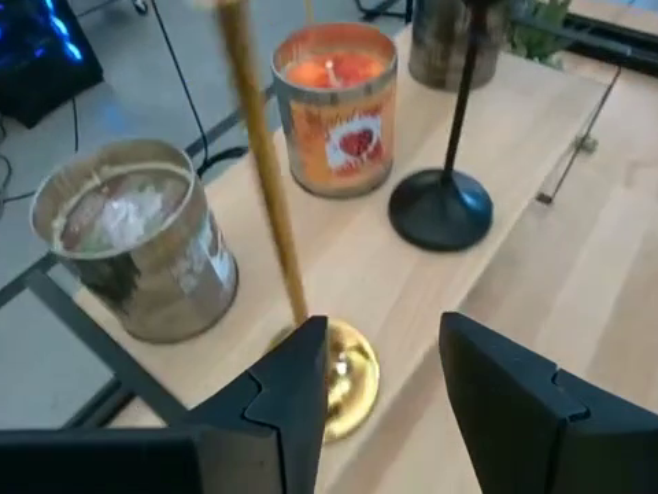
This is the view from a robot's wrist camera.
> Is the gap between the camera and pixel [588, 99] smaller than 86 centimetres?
yes
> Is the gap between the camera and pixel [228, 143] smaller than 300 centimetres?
yes
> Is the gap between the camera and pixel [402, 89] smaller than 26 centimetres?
no
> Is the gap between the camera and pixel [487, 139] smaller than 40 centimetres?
yes
